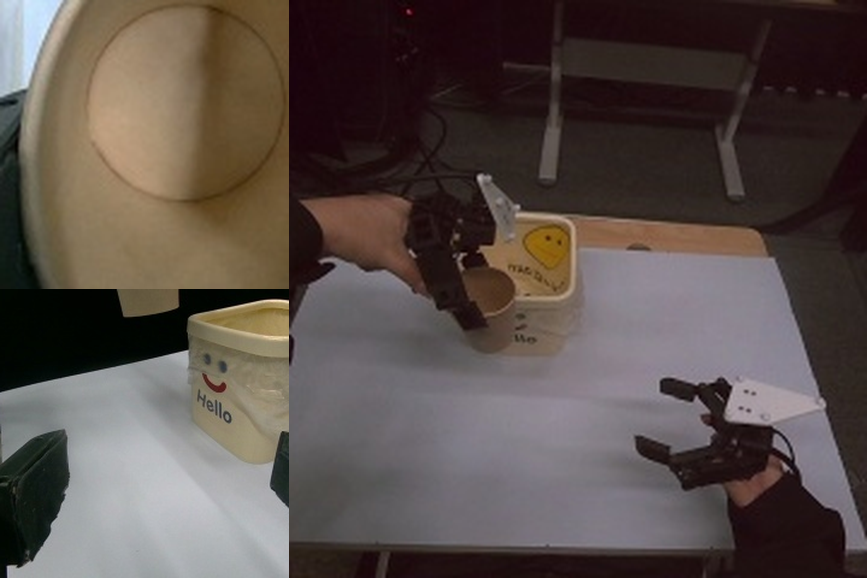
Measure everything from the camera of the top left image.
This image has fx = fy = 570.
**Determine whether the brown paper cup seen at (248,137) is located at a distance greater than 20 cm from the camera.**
No.

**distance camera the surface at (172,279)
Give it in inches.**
That's 4.0 in.

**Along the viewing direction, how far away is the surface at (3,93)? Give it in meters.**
Its depth is about 0.264 m.

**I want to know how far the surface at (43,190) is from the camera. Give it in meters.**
I'd say 0.078 m.

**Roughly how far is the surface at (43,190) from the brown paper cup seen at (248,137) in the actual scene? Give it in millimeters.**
The distance is about 79 mm.

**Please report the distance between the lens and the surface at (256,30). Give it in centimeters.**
Somewhere near 12.8 cm.

